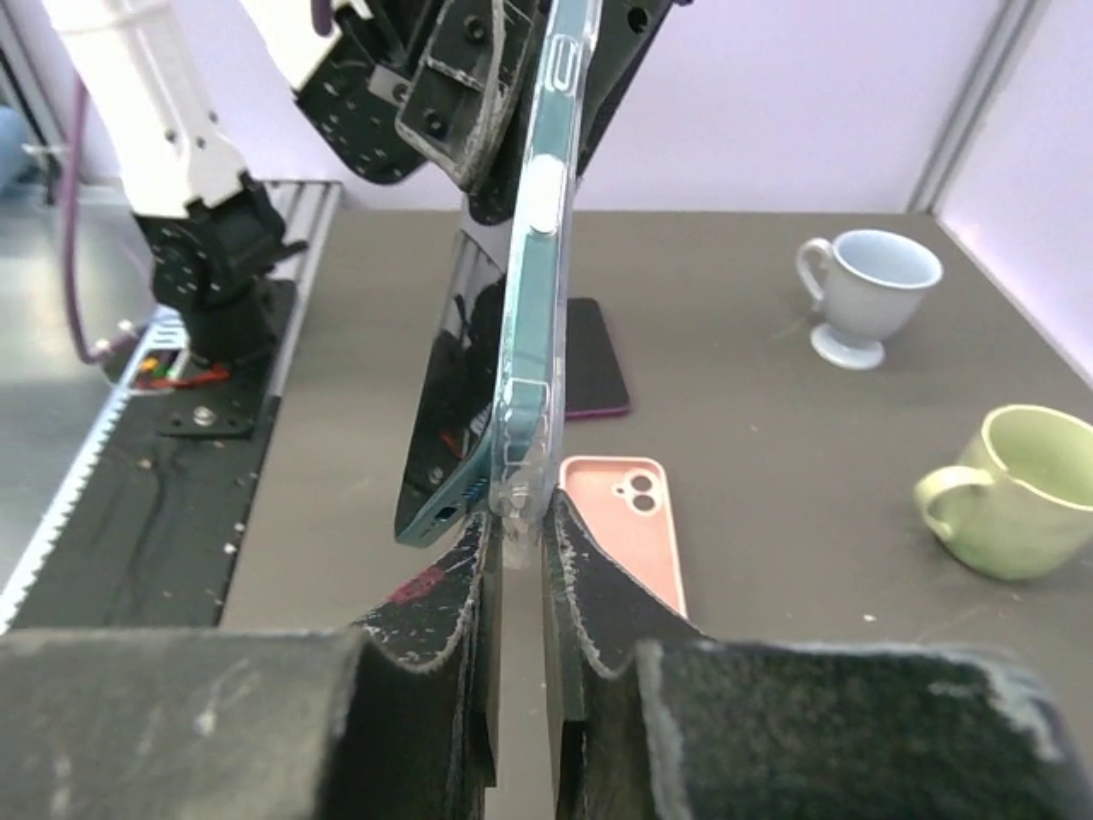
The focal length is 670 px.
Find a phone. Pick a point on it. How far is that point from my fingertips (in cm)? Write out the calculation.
Where the fingertips would meet: pixel (529, 506), depth ≈ 14.9 cm
Phone: pixel (530, 400), depth ≈ 11.5 cm
Ahead = object depth - fingertip depth = 11.5 - 14.9 = -3.4 cm
Right of the fingertips ≈ 0.1 cm
Down from the fingertips ≈ -2.3 cm
Total distance = √(ahead² + right² + down²) = √((-3.4)² + 0.1² + (-2.3)²) = 4.1 cm
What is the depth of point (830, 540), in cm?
46.4
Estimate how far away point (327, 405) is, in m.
0.53
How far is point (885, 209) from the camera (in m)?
0.86
